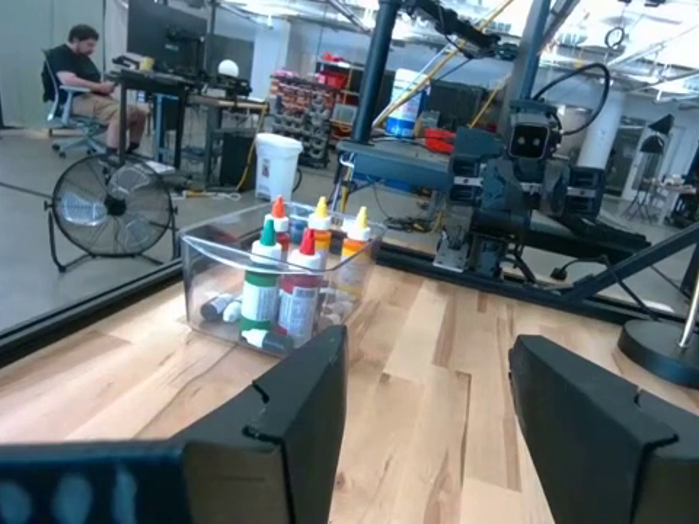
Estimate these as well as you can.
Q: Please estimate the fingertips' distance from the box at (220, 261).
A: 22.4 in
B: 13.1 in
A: B
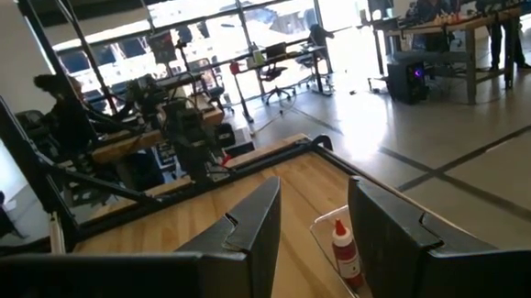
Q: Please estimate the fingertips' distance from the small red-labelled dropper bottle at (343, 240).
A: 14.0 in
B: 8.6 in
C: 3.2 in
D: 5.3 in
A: A
